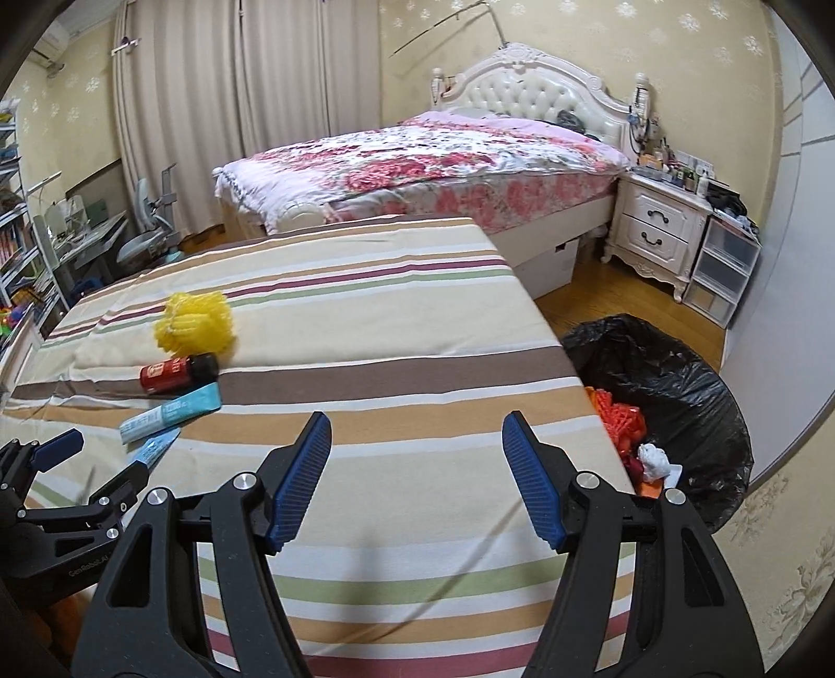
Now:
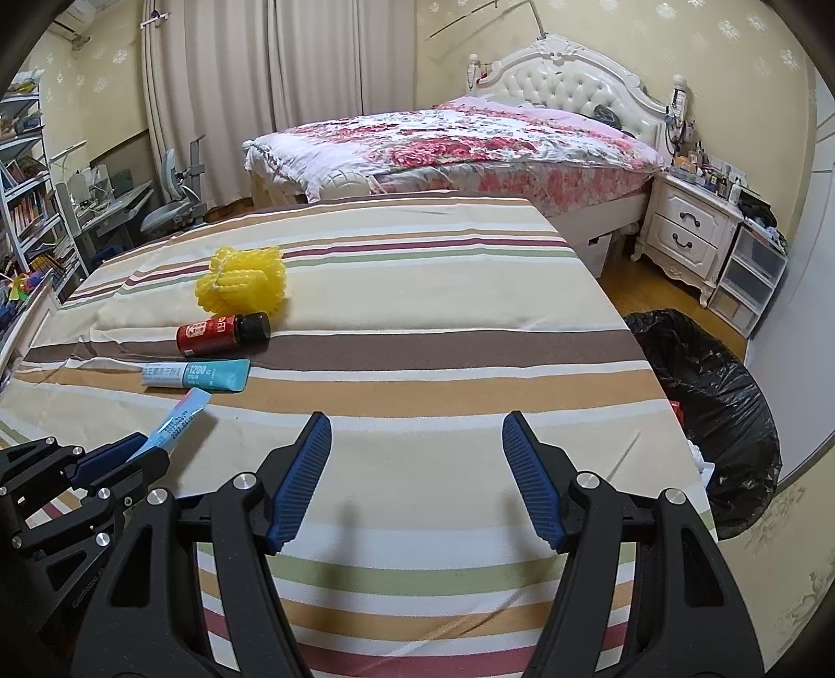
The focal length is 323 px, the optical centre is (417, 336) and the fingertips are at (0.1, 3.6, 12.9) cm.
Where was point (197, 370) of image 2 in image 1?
[172, 403]
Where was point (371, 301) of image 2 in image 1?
[304, 336]
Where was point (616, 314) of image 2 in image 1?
[546, 331]
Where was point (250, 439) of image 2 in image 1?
[201, 467]
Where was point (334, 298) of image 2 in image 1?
[273, 335]
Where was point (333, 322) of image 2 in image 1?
[270, 358]
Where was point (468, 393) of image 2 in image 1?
[385, 420]
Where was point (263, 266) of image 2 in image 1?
[209, 310]
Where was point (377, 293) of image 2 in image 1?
[311, 328]
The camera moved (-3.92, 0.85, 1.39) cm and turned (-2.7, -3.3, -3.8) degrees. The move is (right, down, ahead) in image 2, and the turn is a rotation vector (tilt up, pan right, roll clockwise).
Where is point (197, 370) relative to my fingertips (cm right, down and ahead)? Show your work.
Same point in image 1: (172, 403)
Lens distortion: too large to triangulate
Depth ≈ 17.6 cm
Right of the camera ≈ -14.5 cm
Down from the camera ≈ 2.2 cm
From the fingertips = (right, down, depth) - fingertips = (-14.5, 2.2, 17.6) - (0.1, 3.6, 12.9) = (-14.6, -1.4, 4.7) cm
Between the fingers? no
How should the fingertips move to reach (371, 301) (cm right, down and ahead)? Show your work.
Same point in image 1: (304, 336)
Lens distortion: too large to triangulate
Depth ≈ 23.1 cm
Right of the camera = (x - centre x) · depth / focal length = (371 - 417) · 23.1 / 323 = -3.3 cm
Down from the camera = (y - centre y) · depth / focal length = (301 - 336) · 23.1 / 323 = -2.5 cm
From the fingertips = (right, down, depth) - fingertips = (-3.3, -2.5, 23.1) - (0.1, 3.6, 12.9) = (-3.4, -6.1, 10.2) cm
Between the fingers? no
